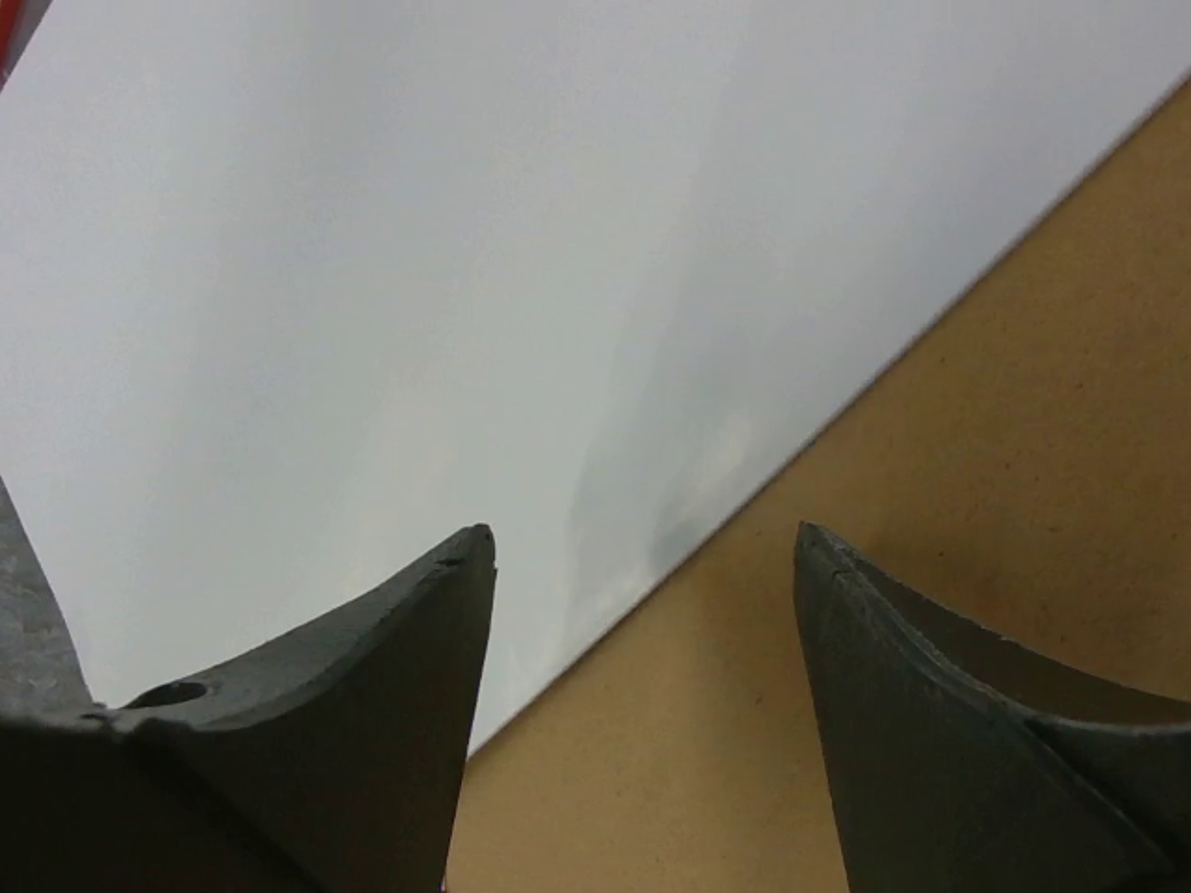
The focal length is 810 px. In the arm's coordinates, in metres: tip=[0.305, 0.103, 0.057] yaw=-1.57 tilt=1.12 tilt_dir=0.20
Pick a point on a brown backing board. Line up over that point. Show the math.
Brown backing board: at (1130, 464)
Going straight down, the gripper lands at: (704, 553)
Offset right in the image ≈ 0.085 m
Offset up in the image ≈ 0.013 m
Image right, in the arm's axes = (cos(yaw), sin(yaw)) = (cos(-1.57), sin(-1.57)) = (0.001, -1.000)
Image up, in the arm's axes = (-sin(yaw), cos(yaw)) = (1.000, 0.001)
Move = offset right × image right + offset up × image up = 0.085 × (0.001, -1.000) + 0.013 × (1.000, 0.001) = (0.013, -0.085) m
Target = tip + move = (0.305, 0.103) + (0.013, -0.085) = (0.318, 0.018) m
Length of the move = √(0.013² + (-0.085)²) = 0.086 m
Lined up before the move (within 0.02 m)? 0.086 ≥ 0.02, so no
